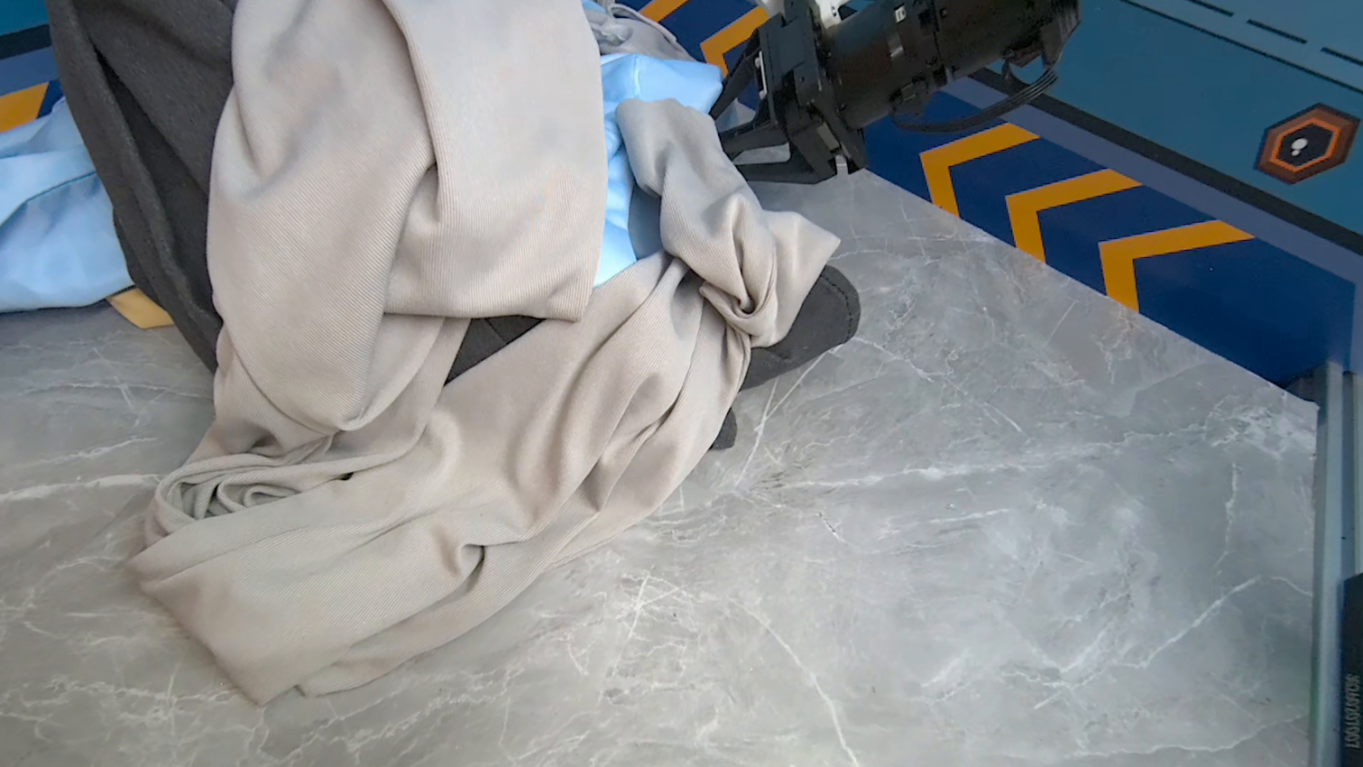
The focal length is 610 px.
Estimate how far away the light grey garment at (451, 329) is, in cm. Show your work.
Actual size ≈ 23.6 cm
Edge pixels: (214, 285), (739, 383)
Size in the image = √((739 − 214)² + (383 − 285)²) = 534 px
Depth = focal length × actual size / size in the image = 610 × 23.6 / 534 = 27.0 cm
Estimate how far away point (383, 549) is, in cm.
26.4
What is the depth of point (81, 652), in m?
0.251
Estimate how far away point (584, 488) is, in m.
0.302
